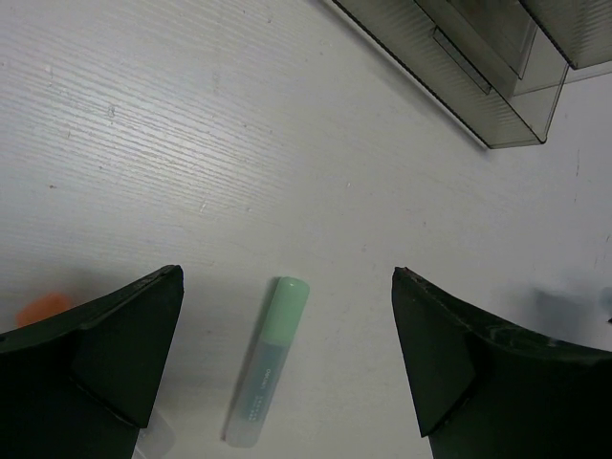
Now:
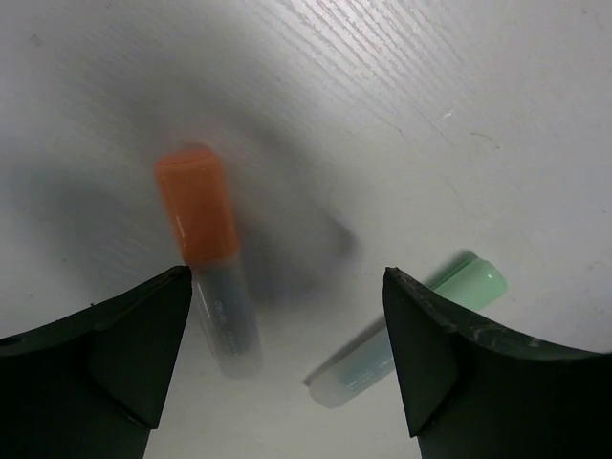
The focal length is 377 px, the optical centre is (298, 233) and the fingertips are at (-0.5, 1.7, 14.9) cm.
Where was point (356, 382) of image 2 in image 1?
[254, 411]
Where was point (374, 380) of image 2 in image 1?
[266, 401]
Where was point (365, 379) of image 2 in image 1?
[258, 404]
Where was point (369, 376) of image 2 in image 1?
[260, 400]
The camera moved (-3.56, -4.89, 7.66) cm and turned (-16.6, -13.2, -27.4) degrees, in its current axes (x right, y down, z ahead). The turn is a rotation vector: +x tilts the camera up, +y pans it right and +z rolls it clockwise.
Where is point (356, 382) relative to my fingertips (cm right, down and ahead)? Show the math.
In image 1: (254, 411)
Lens distortion: small
With the camera's turn undone = (254, 411) rotated by (16.6, 13.2, 27.4) degrees = (293, 276)
Disparity in y = 276 - 382 = -106 px
Pixels from centre = 276 - 233 = 43 px
Depth = (focal length * move down - pixels from centre * move ahead) / disparity = (377 * (-4.89) - 43 * 7.66) / (-106) = (-1843.53 - 329.38) / (-106) = -2172.91 / (-106) = 20.5 cm
Right of the camera = (x - centre x) * depth / focal length = (356 - 298) * 20.5 / 377 = 3.2 cm
Down from the camera = (y - centre y) * depth / focal length = (382 - 233) * 20.5 / 377 = 8.1 cm
From the fingertips = (right, down, depth) - fingertips = (3.2, 8.1, 20.5) - (-0.5, 1.7, 14.9) = (3.7, 6.4, 5.6) cm
Would closing now pinch that exact spot? no
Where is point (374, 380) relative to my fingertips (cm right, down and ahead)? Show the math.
In image 1: (266, 401)
Lens distortion: small
With the camera's turn undone = (266, 401) rotated by (16.6, 13.2, 27.4) degrees = (306, 274)
Disparity in y = 274 - 380 = -106 px
Pixels from centre = 274 - 233 = 41 px
Depth = (focal length * move down - pixels from centre * move ahead) / disparity = (377 * (-4.89) - 41 * 7.66) / (-106) = (-1843.53 - 314.06) / (-106) = -2157.59 / (-106) = 20.4 cm
Right of the camera = (x - centre x) * depth / focal length = (374 - 298) * 20.4 / 377 = 4.1 cm
Down from the camera = (y - centre y) * depth / focal length = (380 - 233) * 20.4 / 377 = 8.0 cm
From the fingertips = (right, down, depth) - fingertips = (4.1, 8.0, 20.4) - (-0.5, 1.7, 14.9) = (4.6, 6.3, 5.5) cm
Would closing now pinch that exact spot? no
